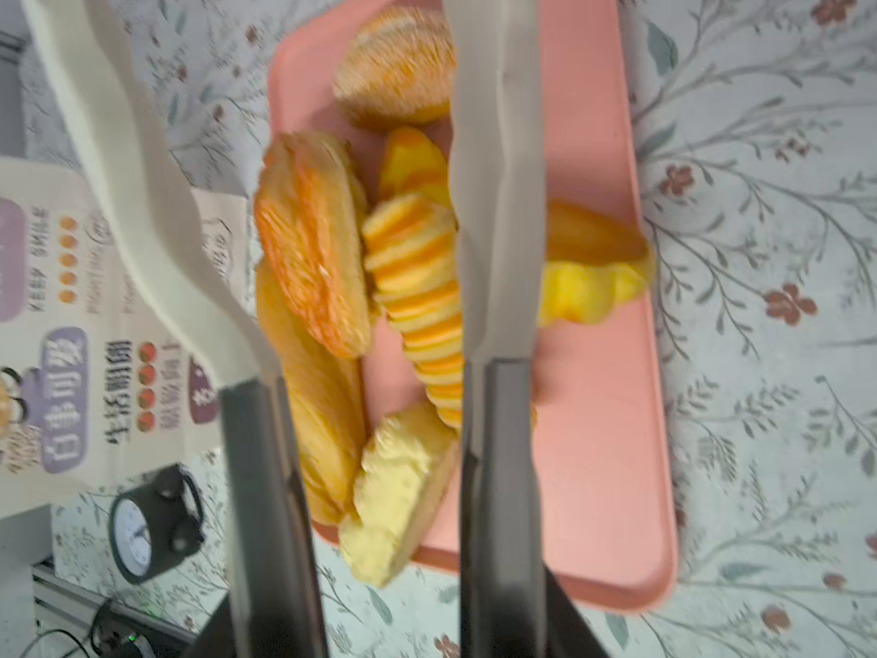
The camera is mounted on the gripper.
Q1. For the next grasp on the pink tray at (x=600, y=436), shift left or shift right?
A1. Right.

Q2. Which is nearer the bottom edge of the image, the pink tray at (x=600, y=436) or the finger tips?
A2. The finger tips.

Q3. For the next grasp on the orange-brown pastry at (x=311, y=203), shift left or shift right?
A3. Left.

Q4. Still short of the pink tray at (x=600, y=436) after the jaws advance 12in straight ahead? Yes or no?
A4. No.

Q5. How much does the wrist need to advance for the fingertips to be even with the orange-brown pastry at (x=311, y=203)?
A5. Approx. 0.178m.

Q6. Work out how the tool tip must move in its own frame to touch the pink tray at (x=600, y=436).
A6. Right: 0.117m, down: 0.109m, forward: 0.150m.

